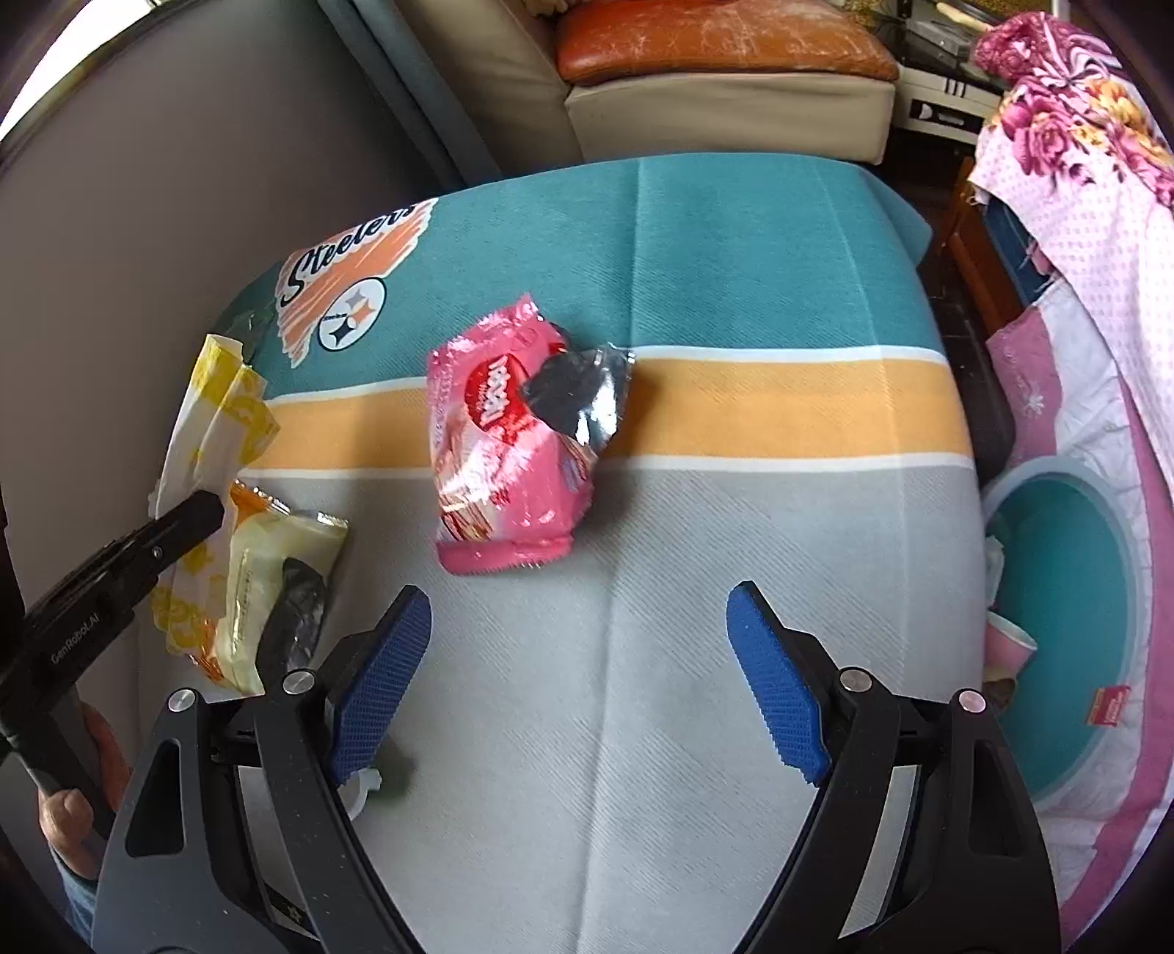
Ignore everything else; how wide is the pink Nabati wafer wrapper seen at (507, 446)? 3.0 inches.
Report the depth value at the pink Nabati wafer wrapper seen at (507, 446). 6.1 inches.
